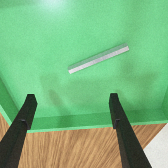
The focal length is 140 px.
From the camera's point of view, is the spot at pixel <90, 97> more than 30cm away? nope
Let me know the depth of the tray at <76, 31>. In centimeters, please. approx. 13.3cm
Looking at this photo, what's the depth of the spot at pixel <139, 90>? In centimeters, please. approx. 17.8cm
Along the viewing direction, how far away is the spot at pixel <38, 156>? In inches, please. approx. 11.1in
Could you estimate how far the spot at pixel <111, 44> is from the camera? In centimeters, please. approx. 14.1cm
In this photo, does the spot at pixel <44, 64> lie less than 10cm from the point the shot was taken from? nope
